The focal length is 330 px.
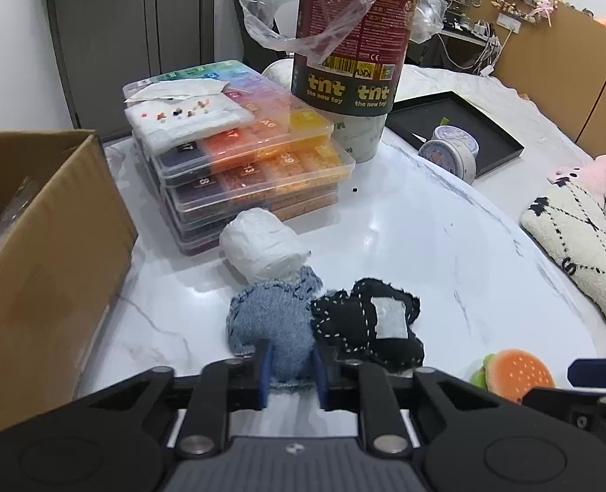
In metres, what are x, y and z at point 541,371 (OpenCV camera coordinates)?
(0.141, 0.070, 0.147)

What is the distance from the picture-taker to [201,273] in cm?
20.7

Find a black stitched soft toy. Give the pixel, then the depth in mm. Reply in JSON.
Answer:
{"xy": [364, 328], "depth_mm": 167}

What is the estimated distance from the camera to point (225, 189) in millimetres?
199

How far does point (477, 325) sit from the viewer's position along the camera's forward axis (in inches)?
8.02

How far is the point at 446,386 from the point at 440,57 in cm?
216.9

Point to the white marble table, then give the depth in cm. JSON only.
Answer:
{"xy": [409, 239], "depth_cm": 25.0}

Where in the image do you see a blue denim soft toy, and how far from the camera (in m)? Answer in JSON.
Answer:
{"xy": [273, 318], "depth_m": 0.170}

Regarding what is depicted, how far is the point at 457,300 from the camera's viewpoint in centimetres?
21.6

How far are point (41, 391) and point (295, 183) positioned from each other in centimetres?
19.1

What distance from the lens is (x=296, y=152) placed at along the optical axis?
228 millimetres

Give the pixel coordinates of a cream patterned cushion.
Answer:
(587, 256)

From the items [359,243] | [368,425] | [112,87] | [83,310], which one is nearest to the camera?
[368,425]

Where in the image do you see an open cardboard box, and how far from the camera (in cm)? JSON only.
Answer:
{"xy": [30, 260], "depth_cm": 9.7}

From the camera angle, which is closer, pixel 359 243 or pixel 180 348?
pixel 180 348

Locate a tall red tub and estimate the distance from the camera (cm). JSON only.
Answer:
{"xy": [347, 60], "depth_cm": 22.9}

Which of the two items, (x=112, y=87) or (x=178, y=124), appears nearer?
(x=178, y=124)

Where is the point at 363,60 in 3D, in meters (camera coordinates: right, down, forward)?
(0.048, -0.147, 0.229)

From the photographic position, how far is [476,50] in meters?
1.566

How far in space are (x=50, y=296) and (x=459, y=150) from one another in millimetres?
756

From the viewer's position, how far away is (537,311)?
21.7cm

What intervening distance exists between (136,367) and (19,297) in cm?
8.5

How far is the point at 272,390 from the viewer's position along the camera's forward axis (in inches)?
6.40
